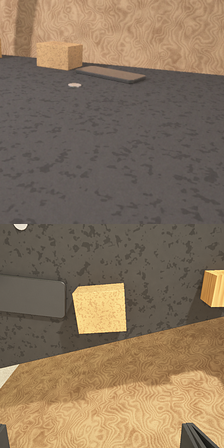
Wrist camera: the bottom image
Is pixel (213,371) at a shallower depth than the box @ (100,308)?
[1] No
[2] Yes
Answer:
1
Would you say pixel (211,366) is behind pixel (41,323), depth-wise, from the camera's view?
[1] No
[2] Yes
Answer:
2
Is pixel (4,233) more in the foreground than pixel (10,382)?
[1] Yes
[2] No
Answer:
1
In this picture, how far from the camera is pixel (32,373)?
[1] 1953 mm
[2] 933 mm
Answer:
2
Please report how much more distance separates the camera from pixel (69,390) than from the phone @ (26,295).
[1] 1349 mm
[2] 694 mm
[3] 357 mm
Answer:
3
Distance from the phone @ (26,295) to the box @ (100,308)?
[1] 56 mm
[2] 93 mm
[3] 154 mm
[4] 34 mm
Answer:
3
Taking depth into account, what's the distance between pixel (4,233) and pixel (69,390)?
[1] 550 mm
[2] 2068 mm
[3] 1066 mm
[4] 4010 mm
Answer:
1
